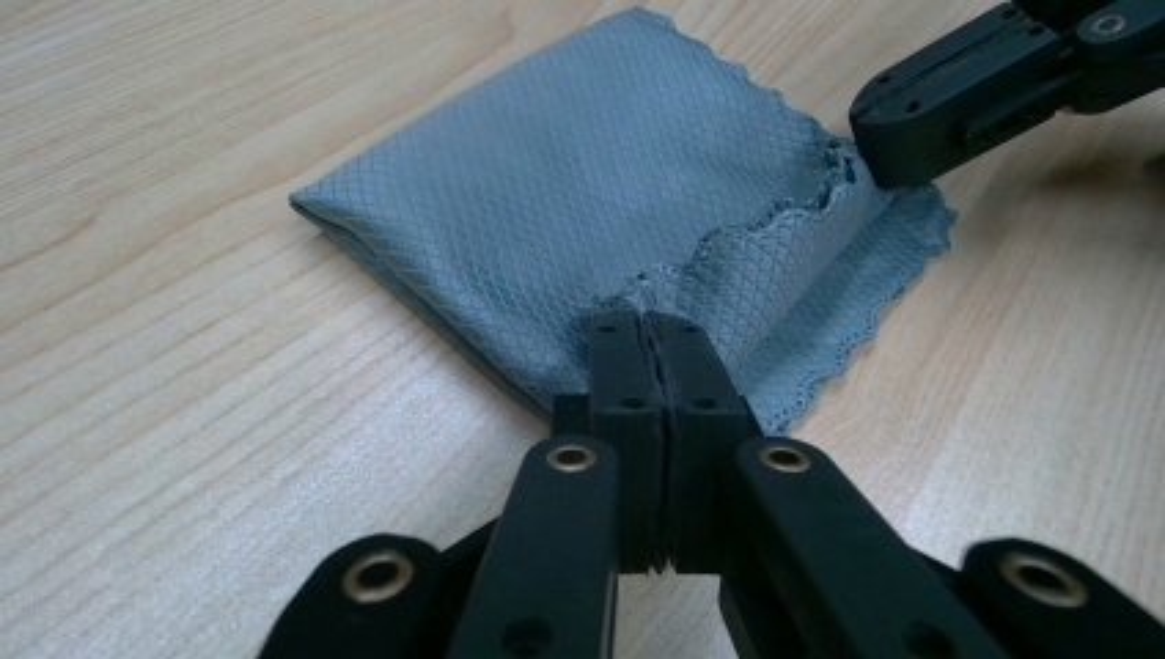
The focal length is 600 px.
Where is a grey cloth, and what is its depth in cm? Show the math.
Location: (619, 179)
Edges: (475, 89), (827, 375)
Size in pixels = √((827 - 475)² + (375 - 89)²) = 454 px
True size ≈ 10.4 cm
Distance from the camera = focal length × true size / size in pixels = 600 × 10.4 / 454 = 13.7 cm
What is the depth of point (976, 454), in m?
0.127
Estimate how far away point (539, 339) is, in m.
0.106
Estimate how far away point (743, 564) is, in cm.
7.0
